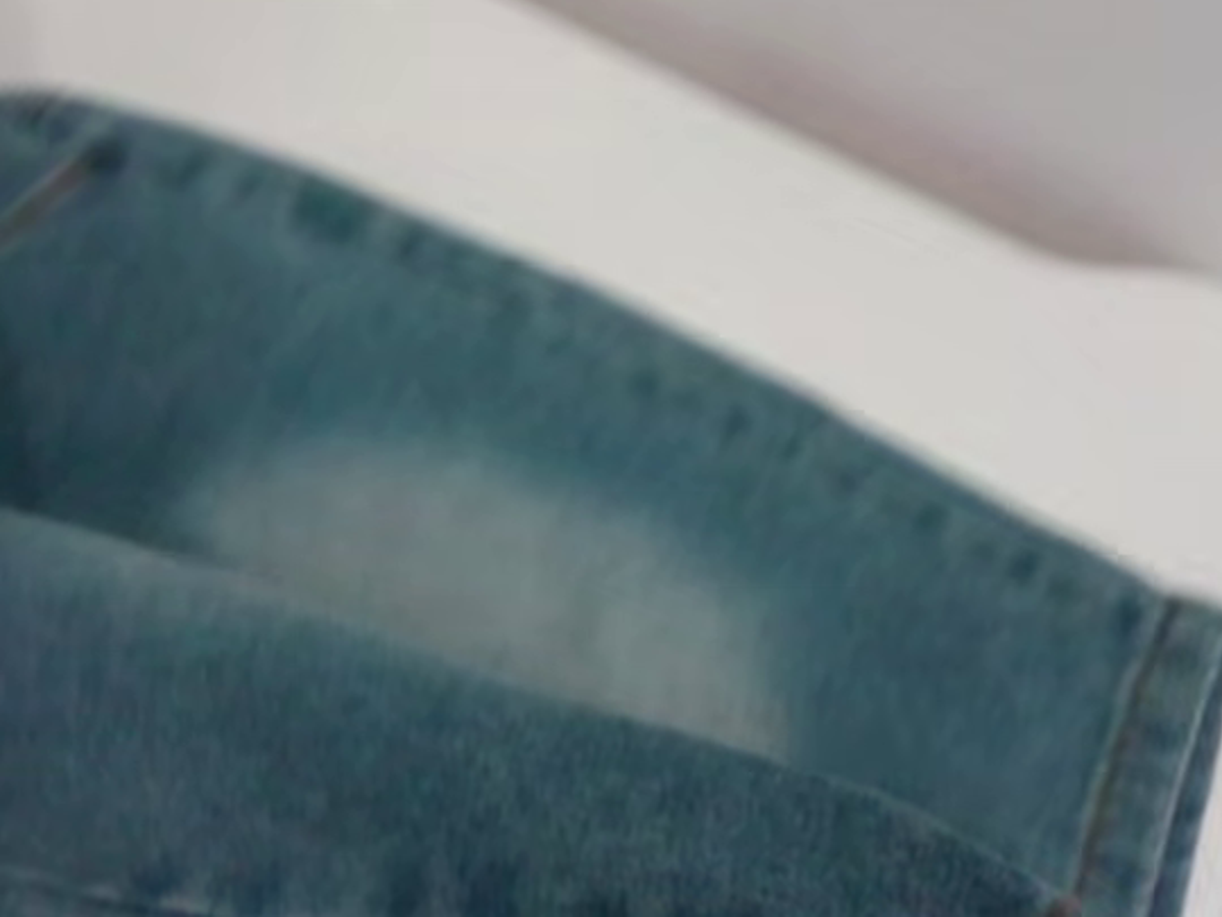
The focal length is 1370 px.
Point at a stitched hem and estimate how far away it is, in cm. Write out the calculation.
Position in the image: (1159, 736)
Opposite edges: (1115, 752), (1212, 774)
Apparent size = sqrt((1212 - 1115)**2 + (774 - 752)**2) = 99 px
True size ~ 2.2 cm
Depth = focal length * true size / apparent size = 1370 * 2.2 / 99 = 30.4 cm
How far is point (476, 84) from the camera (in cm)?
48.0
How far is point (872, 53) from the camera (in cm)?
48.4
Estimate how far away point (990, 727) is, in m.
0.326
